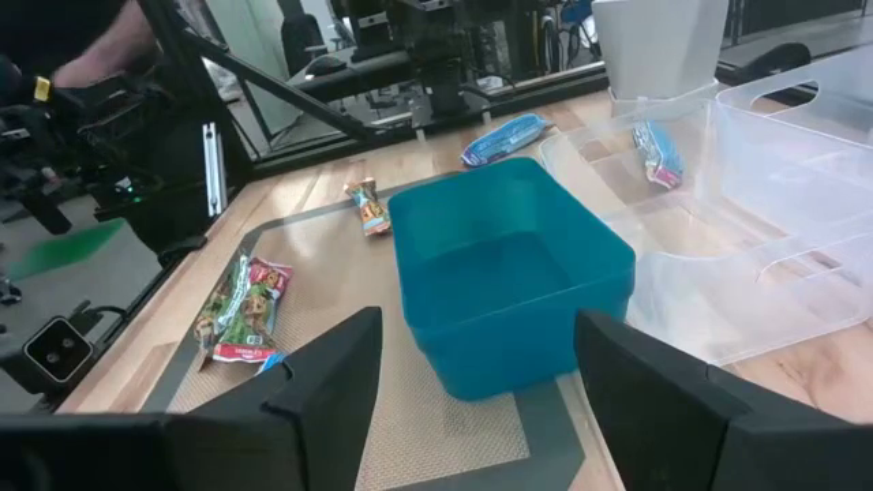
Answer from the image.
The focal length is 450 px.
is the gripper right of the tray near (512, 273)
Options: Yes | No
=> No
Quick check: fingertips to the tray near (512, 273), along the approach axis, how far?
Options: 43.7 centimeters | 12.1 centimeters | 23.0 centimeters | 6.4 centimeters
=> 23.0 centimeters
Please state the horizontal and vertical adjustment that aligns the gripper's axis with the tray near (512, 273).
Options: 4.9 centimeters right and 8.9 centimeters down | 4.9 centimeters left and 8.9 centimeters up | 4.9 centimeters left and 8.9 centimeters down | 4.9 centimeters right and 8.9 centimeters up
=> 4.9 centimeters right and 8.9 centimeters down
